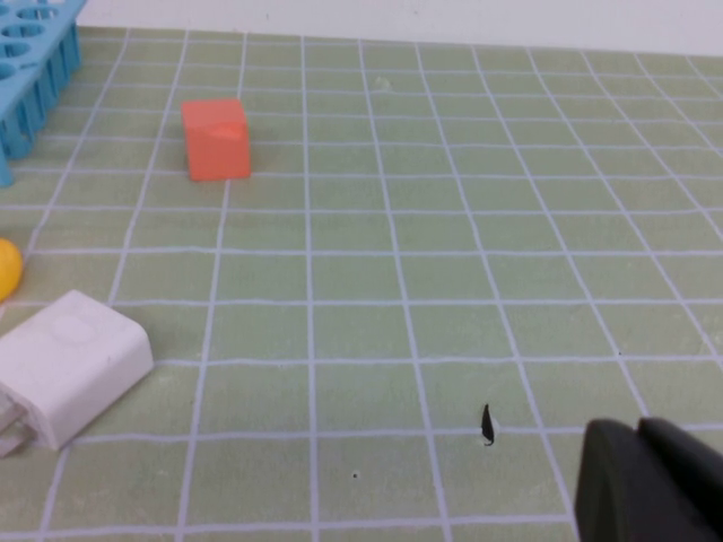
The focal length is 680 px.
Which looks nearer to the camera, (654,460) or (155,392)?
(654,460)

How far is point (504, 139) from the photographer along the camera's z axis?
1.677 ft

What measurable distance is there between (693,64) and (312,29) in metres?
0.356

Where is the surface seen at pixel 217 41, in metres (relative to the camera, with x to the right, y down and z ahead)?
(-0.120, -0.212, 0.607)

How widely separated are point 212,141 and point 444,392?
0.218m

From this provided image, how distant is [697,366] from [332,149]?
0.885 ft

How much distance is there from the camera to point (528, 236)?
418mm

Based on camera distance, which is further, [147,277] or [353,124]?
[353,124]

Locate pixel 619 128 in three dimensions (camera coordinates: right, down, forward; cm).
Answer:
(20.8, -12.0, 53.9)

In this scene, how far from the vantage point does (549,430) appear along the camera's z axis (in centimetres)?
30.4

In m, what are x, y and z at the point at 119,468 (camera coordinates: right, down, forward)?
(-0.093, 0.075, 0.274)

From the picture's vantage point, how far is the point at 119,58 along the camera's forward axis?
0.567 meters

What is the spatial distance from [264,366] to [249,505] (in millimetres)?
73

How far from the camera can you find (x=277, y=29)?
24.62 inches

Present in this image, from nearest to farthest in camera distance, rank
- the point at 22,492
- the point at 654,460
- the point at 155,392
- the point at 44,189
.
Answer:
the point at 654,460
the point at 22,492
the point at 155,392
the point at 44,189

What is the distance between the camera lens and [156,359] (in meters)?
0.319

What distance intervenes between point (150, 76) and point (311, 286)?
0.919 ft

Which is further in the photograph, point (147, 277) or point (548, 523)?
point (147, 277)

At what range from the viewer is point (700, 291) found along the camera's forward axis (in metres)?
0.388

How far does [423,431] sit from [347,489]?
0.146ft

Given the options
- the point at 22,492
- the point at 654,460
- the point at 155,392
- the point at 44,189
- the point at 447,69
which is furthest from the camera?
the point at 447,69

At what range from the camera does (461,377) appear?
324 millimetres

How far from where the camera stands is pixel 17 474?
0.268 metres
